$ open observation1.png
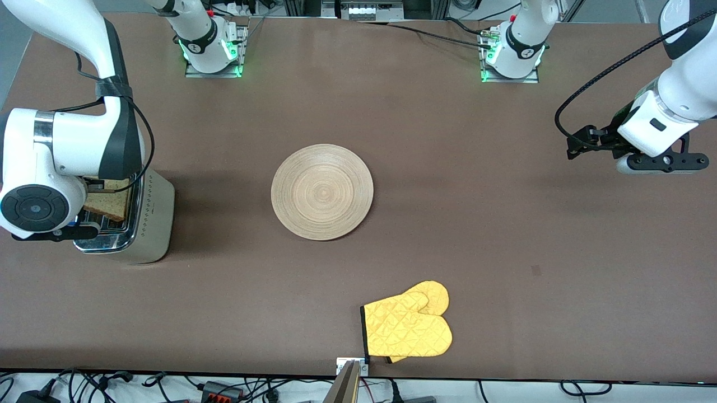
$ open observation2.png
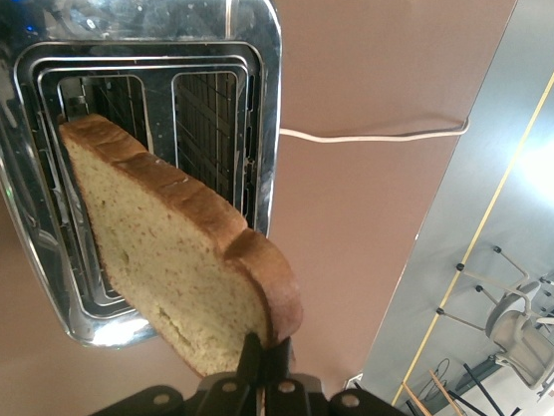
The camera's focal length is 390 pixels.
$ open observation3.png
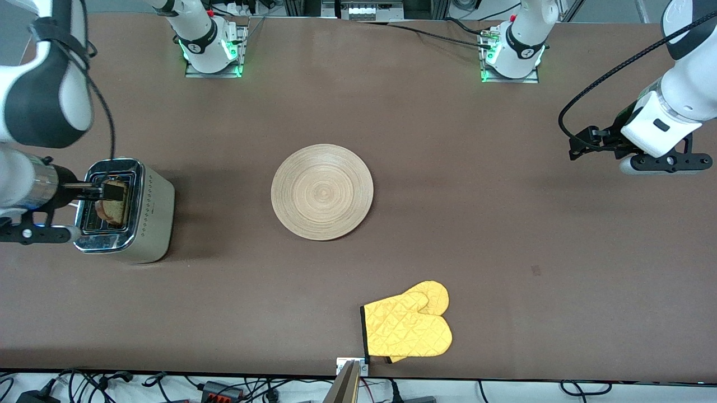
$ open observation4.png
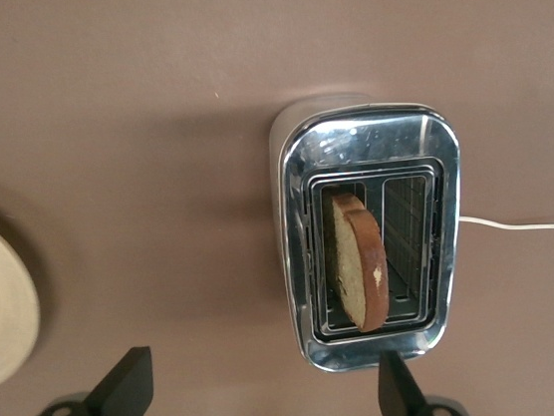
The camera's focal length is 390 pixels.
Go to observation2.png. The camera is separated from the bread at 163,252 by 181mm.
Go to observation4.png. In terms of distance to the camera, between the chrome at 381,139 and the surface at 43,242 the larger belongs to the surface at 43,242.
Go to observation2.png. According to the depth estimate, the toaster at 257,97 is 236mm from the camera.
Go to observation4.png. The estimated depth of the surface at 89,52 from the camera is 437mm.
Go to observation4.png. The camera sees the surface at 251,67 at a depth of 453mm.
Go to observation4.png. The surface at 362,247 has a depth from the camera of 277mm.
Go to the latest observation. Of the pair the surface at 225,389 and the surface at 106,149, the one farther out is the surface at 225,389.
